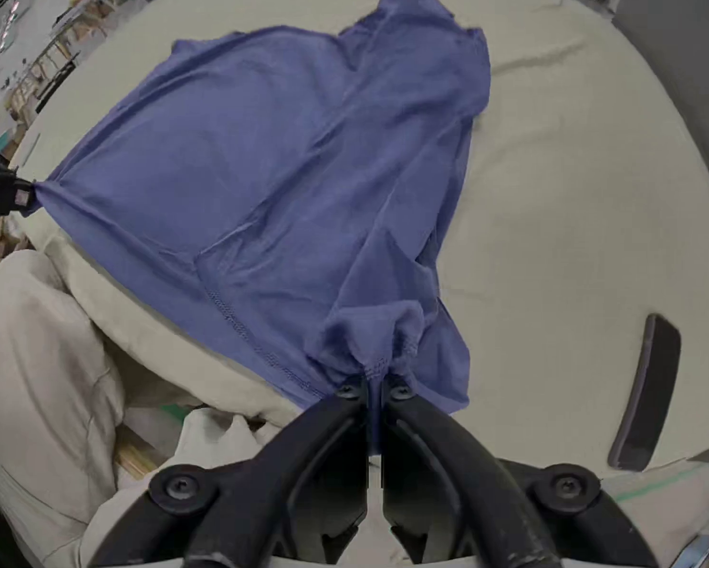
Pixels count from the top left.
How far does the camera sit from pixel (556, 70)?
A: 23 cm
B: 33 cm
A
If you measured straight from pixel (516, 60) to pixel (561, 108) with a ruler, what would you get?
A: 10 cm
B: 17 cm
A
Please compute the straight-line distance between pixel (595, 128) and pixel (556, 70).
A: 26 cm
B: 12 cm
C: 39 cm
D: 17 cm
B
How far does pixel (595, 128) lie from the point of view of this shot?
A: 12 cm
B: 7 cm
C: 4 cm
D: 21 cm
D
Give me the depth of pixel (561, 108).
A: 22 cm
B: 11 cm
A
